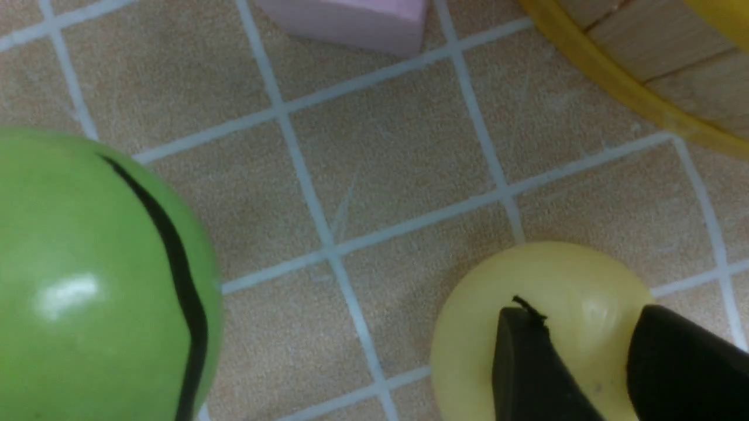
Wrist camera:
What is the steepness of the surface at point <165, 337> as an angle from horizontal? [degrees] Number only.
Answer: 59
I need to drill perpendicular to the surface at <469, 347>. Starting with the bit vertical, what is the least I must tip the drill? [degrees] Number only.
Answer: 39
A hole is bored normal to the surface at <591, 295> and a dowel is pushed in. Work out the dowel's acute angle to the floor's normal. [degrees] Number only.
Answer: 26
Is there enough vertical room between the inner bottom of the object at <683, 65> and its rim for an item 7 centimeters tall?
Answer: no
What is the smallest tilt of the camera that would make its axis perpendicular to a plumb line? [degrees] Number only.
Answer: 87
